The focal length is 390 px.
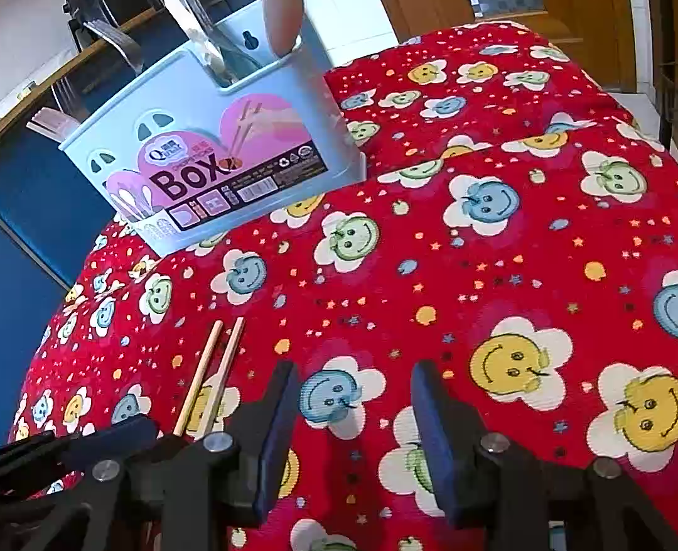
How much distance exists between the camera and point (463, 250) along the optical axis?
17.2cm

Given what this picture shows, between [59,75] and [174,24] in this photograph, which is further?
[174,24]

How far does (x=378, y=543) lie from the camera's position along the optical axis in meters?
0.109

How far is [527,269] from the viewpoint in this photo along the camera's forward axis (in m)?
0.148

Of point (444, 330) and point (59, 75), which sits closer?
point (444, 330)

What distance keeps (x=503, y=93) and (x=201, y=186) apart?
0.764 ft

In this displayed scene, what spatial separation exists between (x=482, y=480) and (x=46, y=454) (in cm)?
20.4

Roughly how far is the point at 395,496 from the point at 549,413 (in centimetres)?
6.0

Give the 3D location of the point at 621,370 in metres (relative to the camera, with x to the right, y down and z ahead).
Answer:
(0.096, 0.033, 0.103)

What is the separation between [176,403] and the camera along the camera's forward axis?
19.3 cm

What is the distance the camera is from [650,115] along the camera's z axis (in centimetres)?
88.3

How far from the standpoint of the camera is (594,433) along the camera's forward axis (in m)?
0.098

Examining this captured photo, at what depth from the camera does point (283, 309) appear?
0.675 feet

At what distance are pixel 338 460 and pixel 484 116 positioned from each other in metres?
0.236

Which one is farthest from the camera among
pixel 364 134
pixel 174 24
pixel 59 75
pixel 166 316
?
pixel 174 24

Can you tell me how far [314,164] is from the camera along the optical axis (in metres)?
0.235

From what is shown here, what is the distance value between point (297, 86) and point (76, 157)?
0.177 metres

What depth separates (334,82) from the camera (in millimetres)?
387

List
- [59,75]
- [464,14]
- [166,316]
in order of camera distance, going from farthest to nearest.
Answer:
[464,14], [59,75], [166,316]

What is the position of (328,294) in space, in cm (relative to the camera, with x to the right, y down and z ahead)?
(-0.6, 1.0, 19.6)

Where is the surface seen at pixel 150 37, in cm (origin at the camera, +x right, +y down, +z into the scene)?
(-44.6, -55.2, 69.4)

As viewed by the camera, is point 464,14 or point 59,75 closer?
point 59,75

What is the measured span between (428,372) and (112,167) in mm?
249
